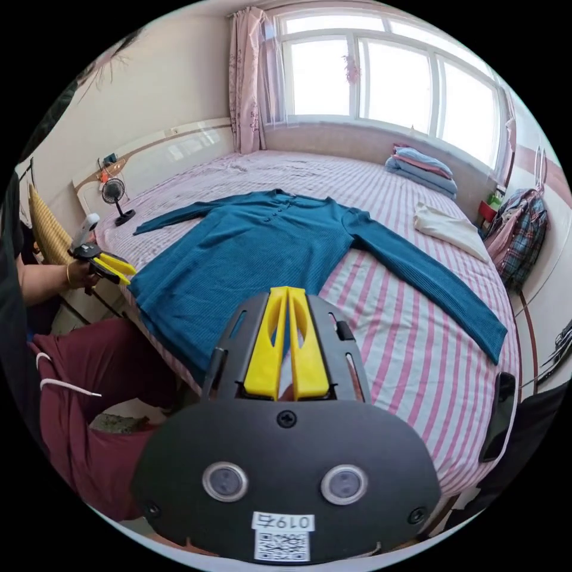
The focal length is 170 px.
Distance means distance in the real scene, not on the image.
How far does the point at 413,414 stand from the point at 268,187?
2.779ft

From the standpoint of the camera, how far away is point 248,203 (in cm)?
53.8

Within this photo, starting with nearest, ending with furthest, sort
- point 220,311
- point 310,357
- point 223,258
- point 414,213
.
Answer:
point 310,357 < point 220,311 < point 223,258 < point 414,213

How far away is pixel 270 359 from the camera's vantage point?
70 mm

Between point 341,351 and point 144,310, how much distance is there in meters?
0.367

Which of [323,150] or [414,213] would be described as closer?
[414,213]

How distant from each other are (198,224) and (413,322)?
59.2 centimetres

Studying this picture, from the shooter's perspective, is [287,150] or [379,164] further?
[287,150]

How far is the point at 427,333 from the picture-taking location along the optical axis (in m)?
0.208

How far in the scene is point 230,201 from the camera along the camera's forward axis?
1.920 feet

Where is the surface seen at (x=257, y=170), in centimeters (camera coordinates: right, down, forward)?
(-19.9, -76.9, 91.5)

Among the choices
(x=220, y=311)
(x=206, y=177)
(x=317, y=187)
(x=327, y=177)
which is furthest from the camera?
(x=206, y=177)

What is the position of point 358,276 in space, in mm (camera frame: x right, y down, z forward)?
(137, -26, 307)

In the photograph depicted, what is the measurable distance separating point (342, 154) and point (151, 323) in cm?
187.1

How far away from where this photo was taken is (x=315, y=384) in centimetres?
6.0

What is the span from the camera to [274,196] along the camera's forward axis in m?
0.570

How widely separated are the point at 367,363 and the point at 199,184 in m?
1.208

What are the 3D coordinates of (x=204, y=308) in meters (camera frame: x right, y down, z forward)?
(-0.145, 0.032, 0.266)

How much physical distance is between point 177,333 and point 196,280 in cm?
11.9

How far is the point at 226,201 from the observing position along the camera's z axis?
1.922 ft

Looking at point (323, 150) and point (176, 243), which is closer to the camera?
point (176, 243)

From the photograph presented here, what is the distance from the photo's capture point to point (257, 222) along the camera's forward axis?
0.446 m

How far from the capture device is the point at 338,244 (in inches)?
13.92
